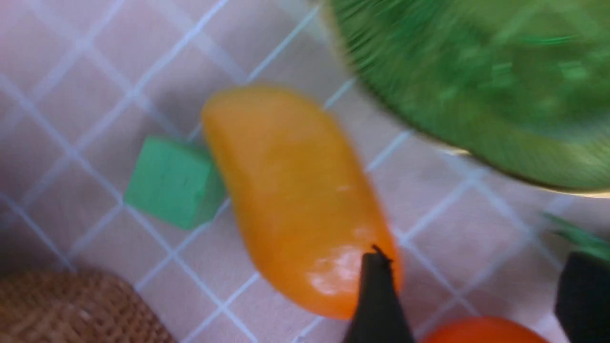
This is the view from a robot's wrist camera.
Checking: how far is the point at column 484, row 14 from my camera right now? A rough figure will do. ~24cm.
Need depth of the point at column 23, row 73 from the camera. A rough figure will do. ~25cm.
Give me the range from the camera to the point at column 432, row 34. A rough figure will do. ~23cm.
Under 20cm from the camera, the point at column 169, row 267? Nope.
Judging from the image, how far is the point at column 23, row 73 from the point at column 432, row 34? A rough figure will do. ~24cm.
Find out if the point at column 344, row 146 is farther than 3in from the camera Yep.
